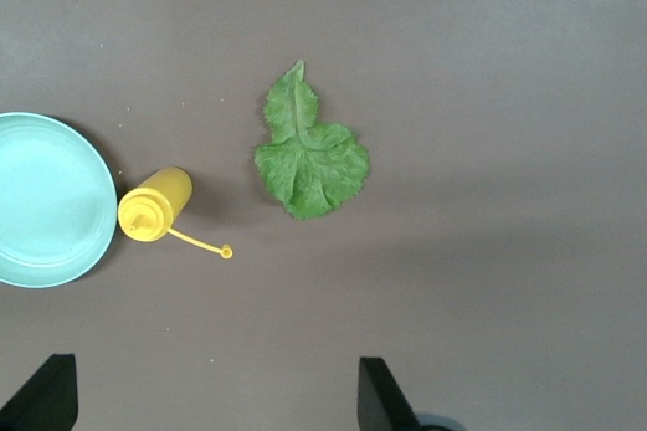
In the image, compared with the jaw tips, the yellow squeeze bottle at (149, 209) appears higher.
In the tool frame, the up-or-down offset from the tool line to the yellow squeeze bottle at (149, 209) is 0.019 m up.
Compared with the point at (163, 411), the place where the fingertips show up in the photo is higher.
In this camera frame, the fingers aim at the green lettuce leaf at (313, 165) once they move up.
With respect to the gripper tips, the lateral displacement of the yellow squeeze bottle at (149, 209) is 0.074 m left.
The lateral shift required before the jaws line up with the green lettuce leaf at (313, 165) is 0.080 m right.
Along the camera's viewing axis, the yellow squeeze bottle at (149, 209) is 0.398 m out.
